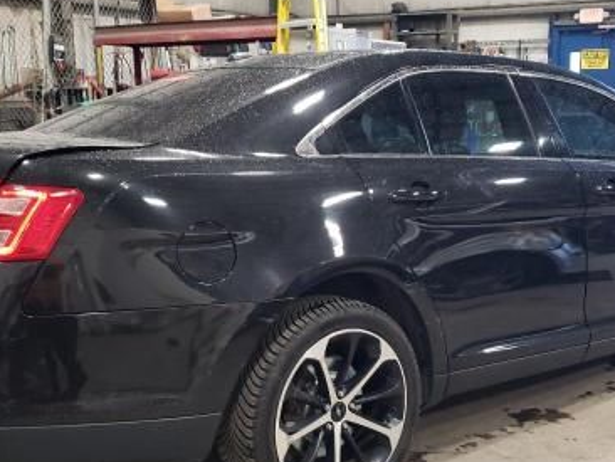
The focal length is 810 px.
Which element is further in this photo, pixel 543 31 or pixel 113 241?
pixel 543 31

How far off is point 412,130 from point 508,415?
1.22 m

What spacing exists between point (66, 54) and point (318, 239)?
7602 millimetres

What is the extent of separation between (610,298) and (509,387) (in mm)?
616

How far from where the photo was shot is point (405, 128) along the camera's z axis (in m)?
2.52

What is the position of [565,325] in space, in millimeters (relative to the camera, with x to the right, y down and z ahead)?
(910, 332, 2843)

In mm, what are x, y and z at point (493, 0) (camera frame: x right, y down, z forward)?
(2691, -3326, 11920)

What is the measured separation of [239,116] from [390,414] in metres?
0.96

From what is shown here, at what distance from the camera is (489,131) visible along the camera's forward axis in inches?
108

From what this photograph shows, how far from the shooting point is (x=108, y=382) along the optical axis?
6.17 feet

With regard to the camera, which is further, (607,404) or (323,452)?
(607,404)

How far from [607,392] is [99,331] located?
2264 mm

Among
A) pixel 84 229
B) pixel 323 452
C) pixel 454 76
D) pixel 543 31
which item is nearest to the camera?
pixel 84 229

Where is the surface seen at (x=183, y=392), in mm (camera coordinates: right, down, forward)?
(-300, 392, 1963)

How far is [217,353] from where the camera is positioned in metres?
1.98

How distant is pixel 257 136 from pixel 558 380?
1928 millimetres

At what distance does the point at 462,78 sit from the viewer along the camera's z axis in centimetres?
275

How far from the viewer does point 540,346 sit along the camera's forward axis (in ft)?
9.07

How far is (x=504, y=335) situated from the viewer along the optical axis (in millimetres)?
2655

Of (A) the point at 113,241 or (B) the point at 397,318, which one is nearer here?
(A) the point at 113,241

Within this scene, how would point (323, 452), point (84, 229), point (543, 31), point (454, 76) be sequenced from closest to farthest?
point (84, 229) < point (323, 452) < point (454, 76) < point (543, 31)

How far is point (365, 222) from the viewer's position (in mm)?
2254

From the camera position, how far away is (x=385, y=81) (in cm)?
251
